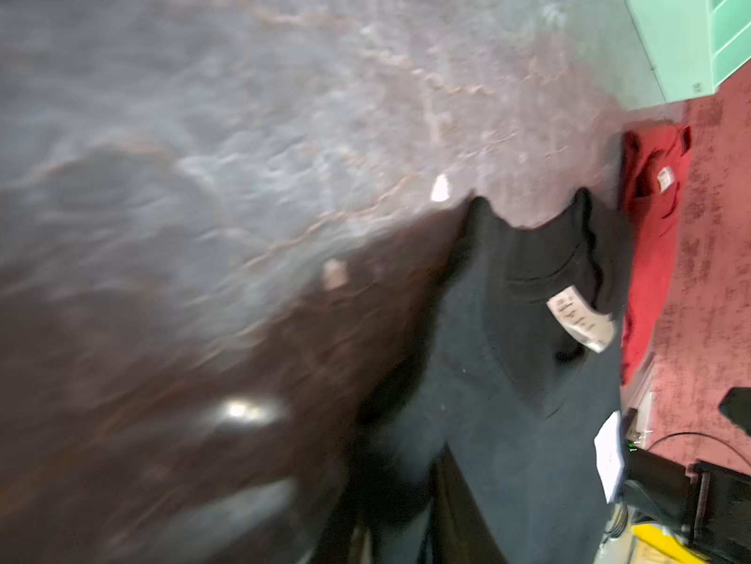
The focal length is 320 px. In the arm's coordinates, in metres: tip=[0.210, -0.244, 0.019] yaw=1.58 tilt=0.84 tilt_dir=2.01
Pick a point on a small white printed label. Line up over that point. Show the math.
Small white printed label: pixel (589, 325)
Going straight down, the gripper lands at: (384, 442)
Error right in the picture ≈ 0.144 m
Error up in the picture ≈ 0.010 m
Picture right, in the arm's axes = (cos(yaw), sin(yaw)) = (cos(1.58), sin(1.58)) = (-0.009, 1.000)
Picture up, in the arm's axes = (-sin(yaw), cos(yaw)) = (-1.000, -0.009)
Move = error right · picture right + error up · picture up = 0.144 · (-0.009, 1.000) + 0.010 · (-1.000, -0.009) = (-0.011, 0.144) m
Goal = tip + move = (0.210, -0.244) + (-0.011, 0.144) = (0.199, -0.100) m
Length of the move = √((-0.011)² + 0.144²) = 0.144 m
Already lined up (within 0.02 m)? 0.144 ≥ 0.02, so no
